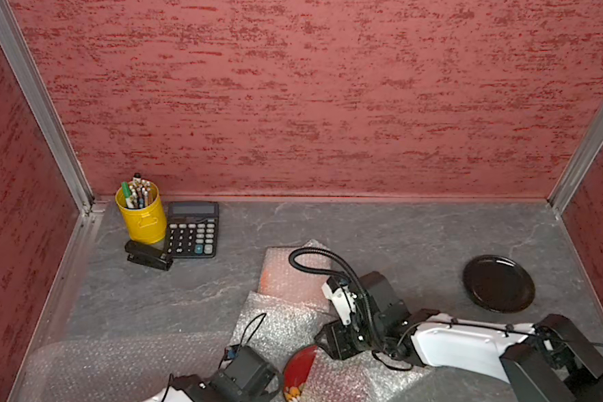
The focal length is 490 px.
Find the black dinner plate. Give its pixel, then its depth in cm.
(487, 279), 107.8 cm
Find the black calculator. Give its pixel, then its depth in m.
(193, 226), 1.145 m
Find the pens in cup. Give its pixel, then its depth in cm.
(138, 193), 101.4 cm
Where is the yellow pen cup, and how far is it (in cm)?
(141, 206), 105.3 cm
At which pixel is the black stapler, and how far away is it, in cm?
(148, 255), 108.9 cm
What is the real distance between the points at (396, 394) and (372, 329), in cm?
20.9
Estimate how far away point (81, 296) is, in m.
1.055
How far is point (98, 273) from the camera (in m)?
1.094
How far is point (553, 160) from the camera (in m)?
1.180
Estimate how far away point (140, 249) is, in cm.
110.3
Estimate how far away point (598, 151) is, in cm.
112.0
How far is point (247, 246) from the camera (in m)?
1.145
